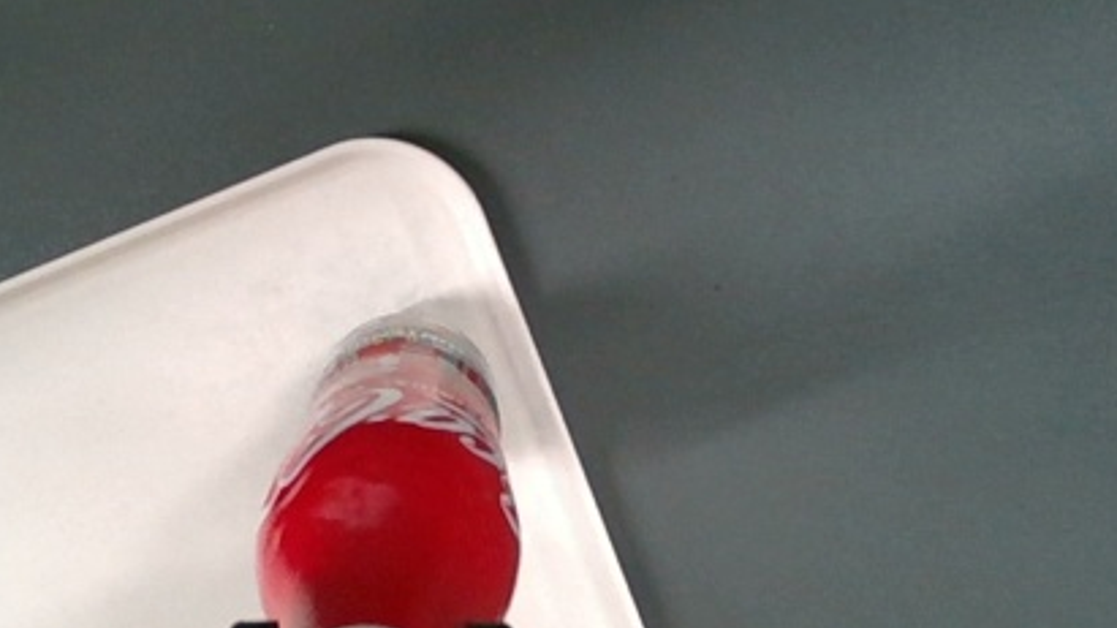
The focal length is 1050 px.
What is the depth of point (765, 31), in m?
0.299
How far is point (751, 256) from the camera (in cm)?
31.1
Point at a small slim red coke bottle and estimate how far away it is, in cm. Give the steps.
Position in the image: (384, 517)
Edge pixels: (267, 615), (504, 615)
Apparent span = 504 - 267 = 237 px
Actual span ≈ 4.1 cm
Depth = focal length × actual span / apparent span = 1050 × 4.1 / 237 = 18.2 cm
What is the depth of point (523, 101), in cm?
30.4
